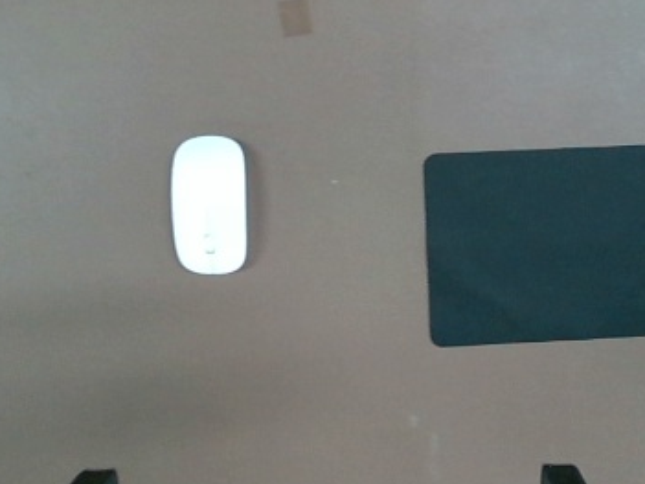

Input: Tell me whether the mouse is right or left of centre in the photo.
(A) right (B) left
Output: B
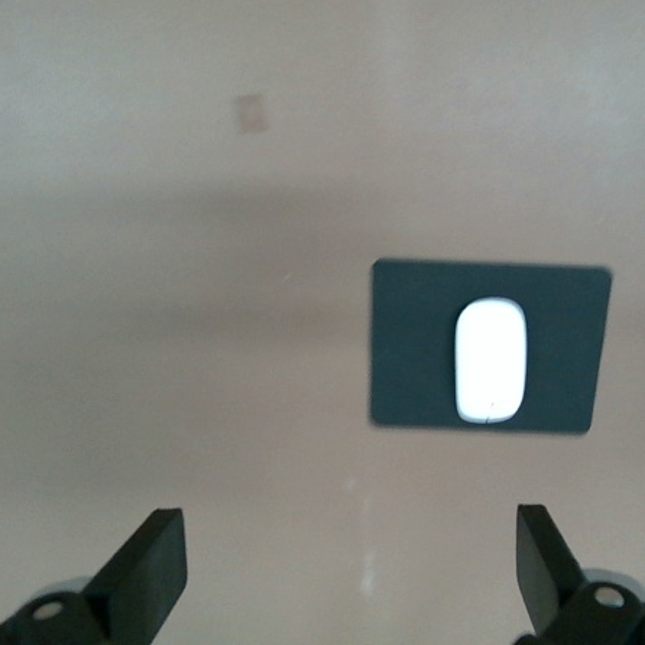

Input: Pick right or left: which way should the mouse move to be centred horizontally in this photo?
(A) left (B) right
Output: A
